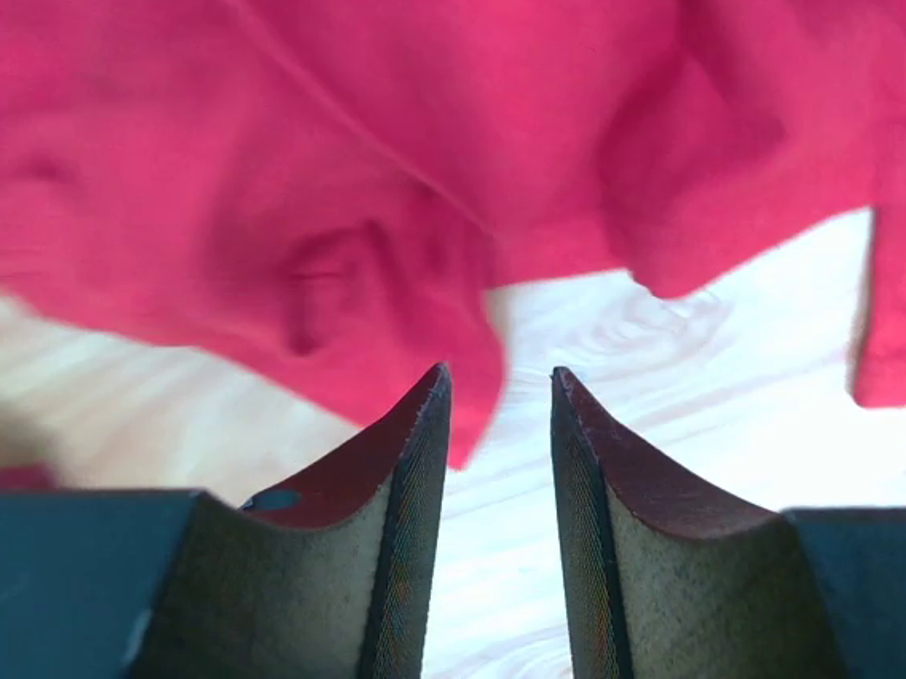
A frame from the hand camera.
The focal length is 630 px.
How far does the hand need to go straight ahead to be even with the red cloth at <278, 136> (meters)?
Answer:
About 0.035 meters.
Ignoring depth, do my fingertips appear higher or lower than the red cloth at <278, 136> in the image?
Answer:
Lower.
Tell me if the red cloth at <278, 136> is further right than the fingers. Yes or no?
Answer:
No.
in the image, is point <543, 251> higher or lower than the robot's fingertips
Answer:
Higher.
